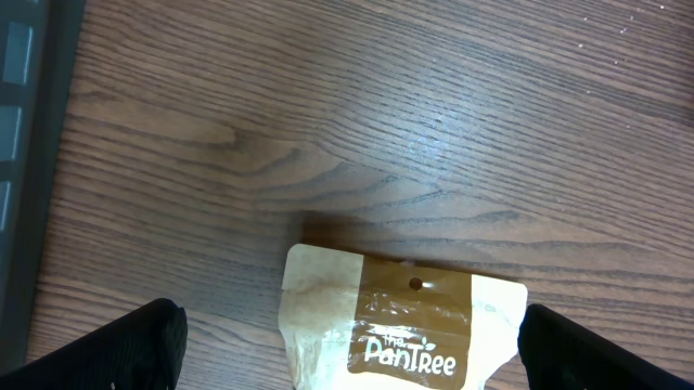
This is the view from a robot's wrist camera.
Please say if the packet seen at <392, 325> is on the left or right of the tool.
Right
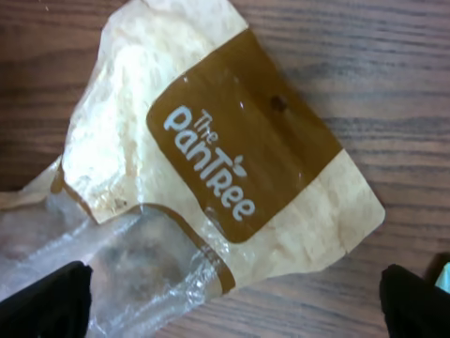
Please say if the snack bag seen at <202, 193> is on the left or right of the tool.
Left
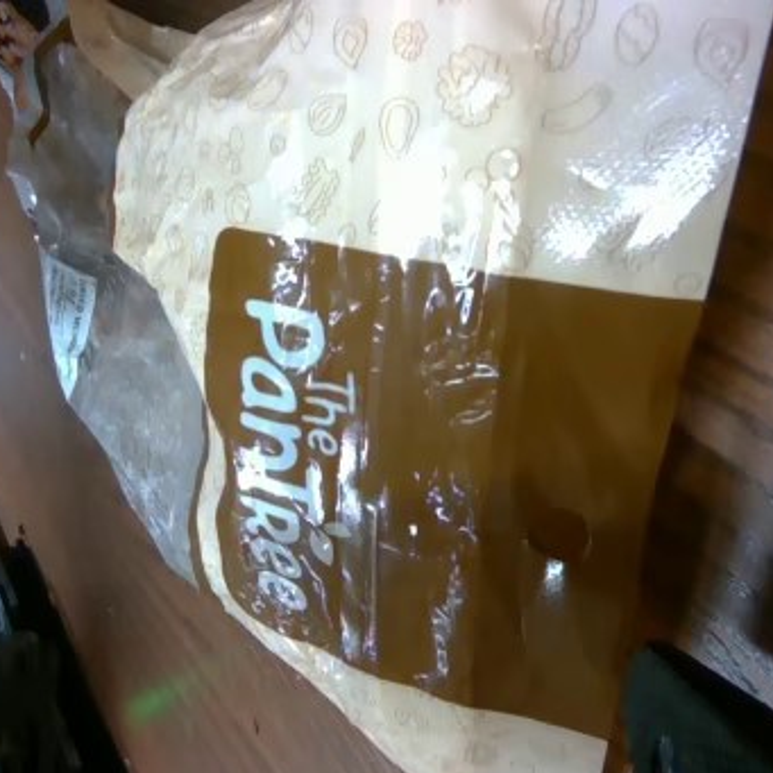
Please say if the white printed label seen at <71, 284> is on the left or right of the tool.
Left
